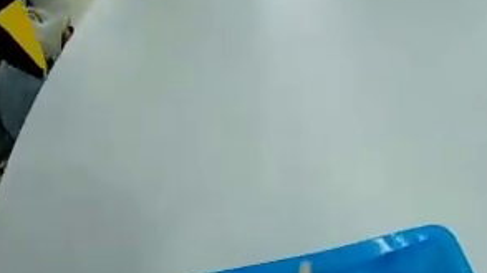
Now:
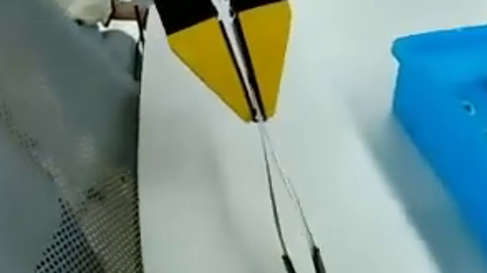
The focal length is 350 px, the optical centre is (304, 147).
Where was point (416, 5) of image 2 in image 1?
[337, 122]
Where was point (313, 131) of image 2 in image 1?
out of view
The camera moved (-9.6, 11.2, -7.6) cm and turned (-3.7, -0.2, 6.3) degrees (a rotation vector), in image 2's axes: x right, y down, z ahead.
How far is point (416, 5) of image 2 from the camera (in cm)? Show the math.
Match in image 1: (337, 122)
Lens distortion: too large to triangulate
Estimated depth ≈ 33.5 cm
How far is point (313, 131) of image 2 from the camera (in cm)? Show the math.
Match in image 1: out of view, so can't triangulate
Estimated depth ≈ 22.1 cm
